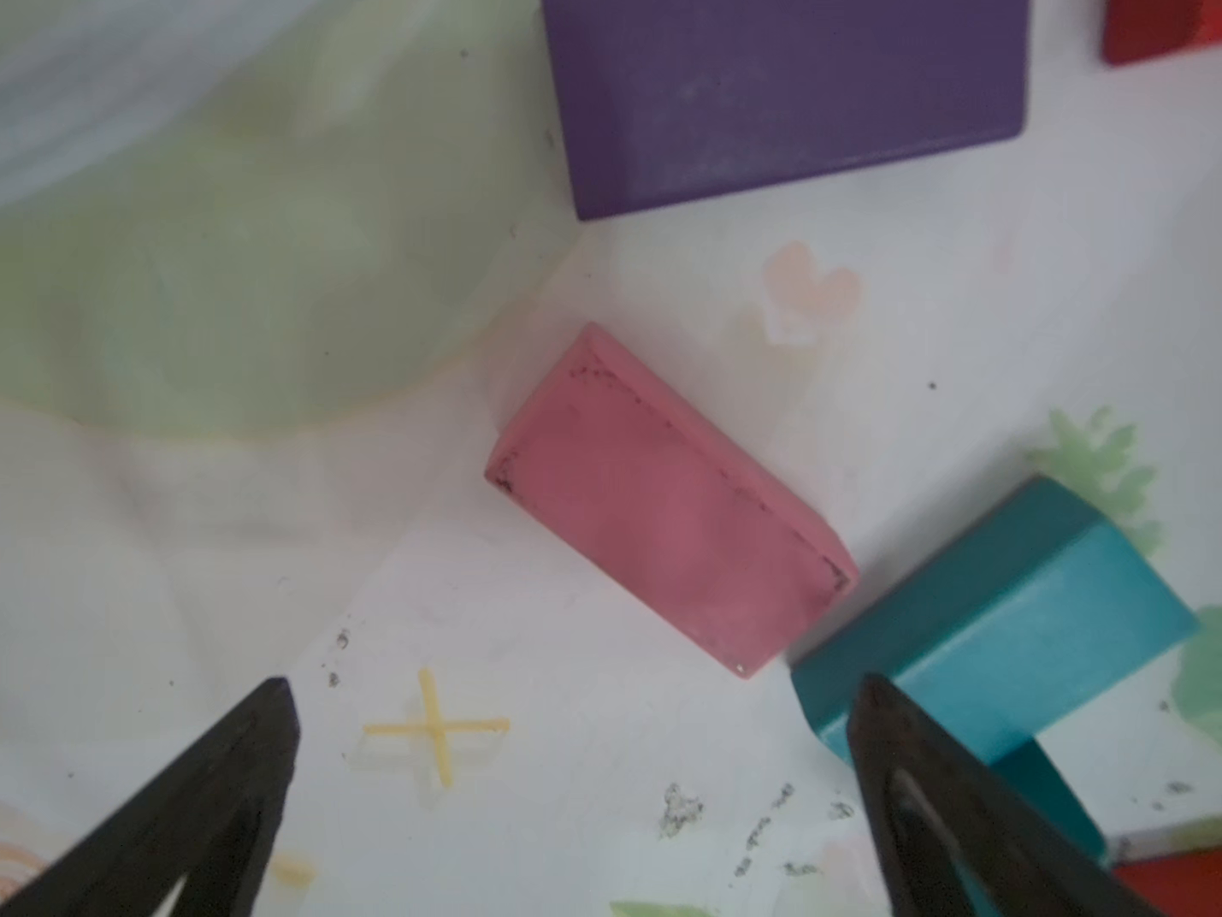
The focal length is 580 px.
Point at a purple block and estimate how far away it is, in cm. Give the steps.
Pixel: (811, 45)
Edge pixels: (556, 92), (1028, 0)
Size in pixels = sqrt((1028 - 556)^2 + (92 - 0)^2) = 481 px
True size ≈ 6.1 cm
Depth = focal length * true size / size in pixels = 580 * 6.1 / 481 = 7.4 cm
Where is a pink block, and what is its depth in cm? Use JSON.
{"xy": [611, 458], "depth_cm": 9.3}
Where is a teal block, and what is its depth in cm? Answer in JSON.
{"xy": [1039, 608], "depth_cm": 9.7}
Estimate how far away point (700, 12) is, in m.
0.077
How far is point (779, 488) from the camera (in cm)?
10.3
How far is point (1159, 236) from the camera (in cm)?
9.0
